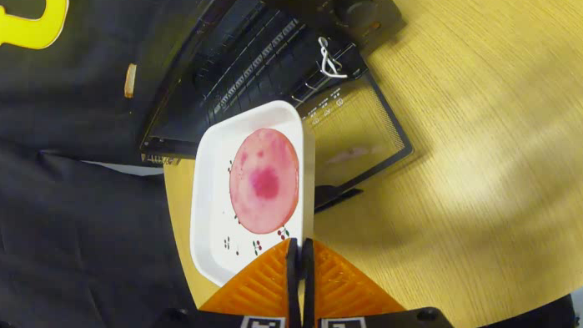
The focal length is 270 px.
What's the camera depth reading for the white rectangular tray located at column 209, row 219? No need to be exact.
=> 23 centimeters
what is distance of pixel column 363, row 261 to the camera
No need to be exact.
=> 25 centimeters
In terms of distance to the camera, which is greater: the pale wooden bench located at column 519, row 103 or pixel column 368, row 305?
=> the pale wooden bench located at column 519, row 103
